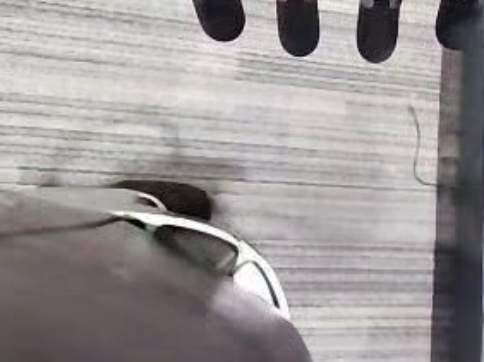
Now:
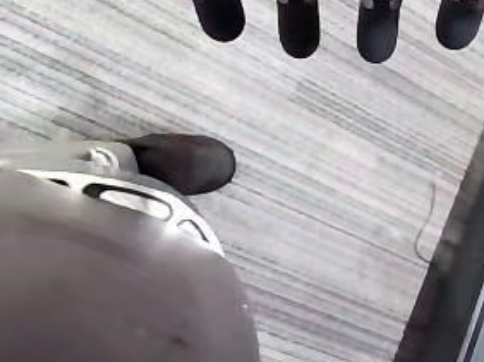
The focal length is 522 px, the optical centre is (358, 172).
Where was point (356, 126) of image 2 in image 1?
[311, 79]
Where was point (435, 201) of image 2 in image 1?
[419, 124]
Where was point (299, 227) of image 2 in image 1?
[293, 197]
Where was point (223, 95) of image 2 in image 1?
[170, 98]
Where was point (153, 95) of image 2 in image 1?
[103, 123]
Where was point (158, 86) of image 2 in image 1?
[104, 113]
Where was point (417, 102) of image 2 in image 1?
hidden
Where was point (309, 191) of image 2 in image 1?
[290, 159]
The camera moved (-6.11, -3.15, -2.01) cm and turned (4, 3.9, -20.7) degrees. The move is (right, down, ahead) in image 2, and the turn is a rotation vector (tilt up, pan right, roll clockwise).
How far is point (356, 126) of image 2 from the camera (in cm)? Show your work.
In image 1: (311, 79)
Lens distortion: small
Corrected for the turn = (311, 79) rotated by (-4, -3.9, 20.7) degrees = (306, 98)
Parallax in x = 306 − 356 = -50 px
Pixels from centre = 306 − 358 = -52 px
Depth = (focal length × move right − pixels from centre × move ahead) / parallax = (522 × (-6.11) − (-52) × (-2.01)) / (-50) = (-3189.42 − 104.52) / (-50) = -3293.94 / (-50) = 65.9 cm
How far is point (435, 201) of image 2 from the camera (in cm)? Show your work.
In image 1: (419, 124)
Lens distortion: small
Corrected for the turn = (419, 124) rotated by (-4, -3.9, 20.7) degrees = (390, 178)
Parallax in x = 390 − 435 = -45 px
Pixels from centre = 390 − 358 = 32 px
Depth = (focal length × move right − pixels from centre × move ahead) / parallax = (522 × (-6.11) − 32 × (-2.01)) / (-45) = (-3189.42 − (-64.32)) / (-45) = -3125.1 / (-45) = 69.4 cm
